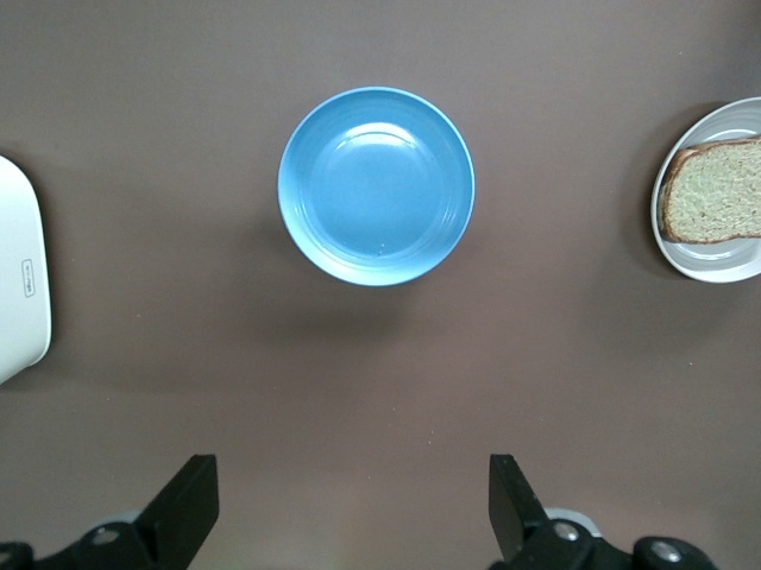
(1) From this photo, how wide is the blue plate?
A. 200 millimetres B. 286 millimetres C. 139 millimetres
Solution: A
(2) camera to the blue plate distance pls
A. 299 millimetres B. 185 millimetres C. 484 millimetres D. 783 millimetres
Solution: C
